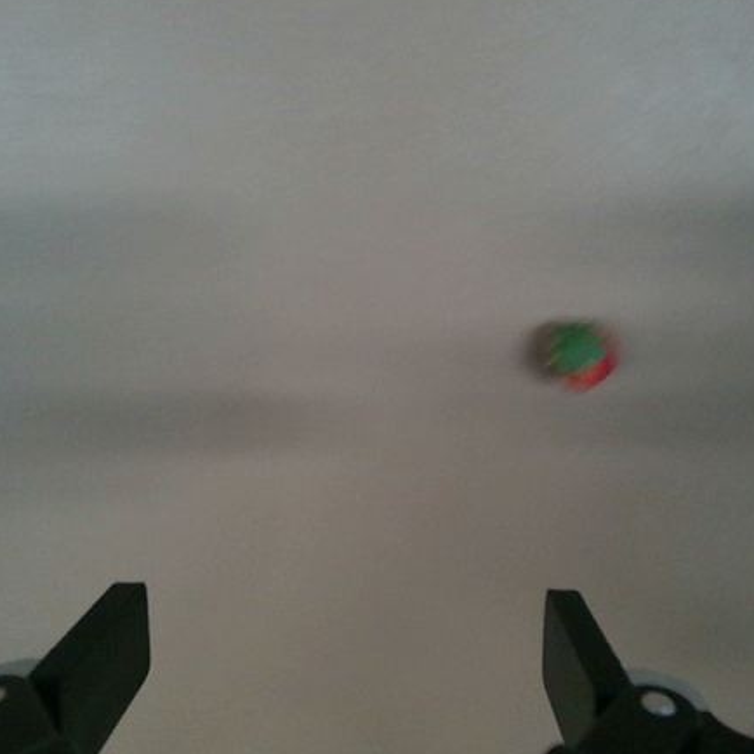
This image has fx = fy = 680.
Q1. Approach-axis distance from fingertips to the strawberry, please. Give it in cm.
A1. approx. 15.9 centimeters

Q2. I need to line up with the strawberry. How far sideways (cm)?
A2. 9.8 centimeters to the right

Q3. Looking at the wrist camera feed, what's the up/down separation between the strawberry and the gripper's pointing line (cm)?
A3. 5.7 centimeters up

